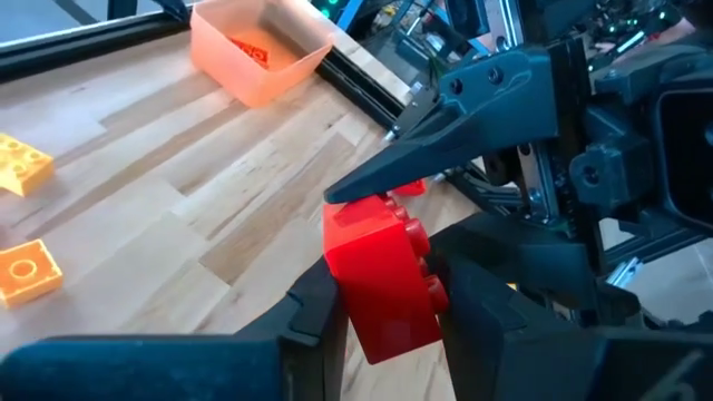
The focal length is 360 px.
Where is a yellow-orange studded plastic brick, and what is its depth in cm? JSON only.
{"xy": [30, 273], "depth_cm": 24.3}
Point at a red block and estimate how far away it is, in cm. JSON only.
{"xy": [377, 246], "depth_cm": 8.5}
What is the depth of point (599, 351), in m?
0.044
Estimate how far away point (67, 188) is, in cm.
30.4
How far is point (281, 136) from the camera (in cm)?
47.3
